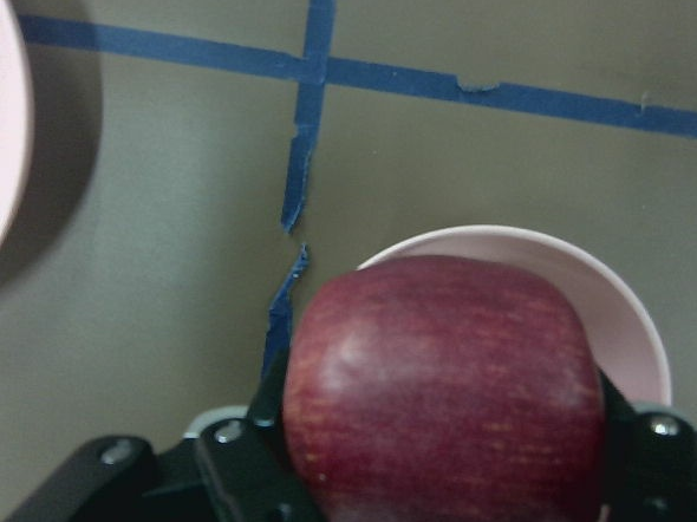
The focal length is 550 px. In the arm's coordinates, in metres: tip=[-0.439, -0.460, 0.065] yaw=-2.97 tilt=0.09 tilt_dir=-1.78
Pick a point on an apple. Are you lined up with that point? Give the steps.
Apple: pixel (443, 386)
Going straight down, the gripper lands at: (427, 375)
Offset right in the picture ~ -0.001 m
Offset up in the picture ~ 0.014 m
Picture right, in the arm's axes = (cos(yaw), sin(yaw)) = (cos(-2.97), sin(-2.97)) = (-0.985, -0.171)
Picture up, in the arm's axes = (-sin(yaw), cos(yaw)) = (0.171, -0.985)
Move = offset right * picture right + offset up * picture up = -0.001 * (-0.985, -0.171) + 0.014 * (0.171, -0.985) = (0.003, -0.014) m
Goal = tip + move = (-0.439, -0.460) + (0.003, -0.014) = (-0.436, -0.474) m
Distance to move = sqrt(0.003**2 + (-0.014)**2) = 0.014 m
Lined up (within 0.02 m)? 0.014 < 0.02, so yes
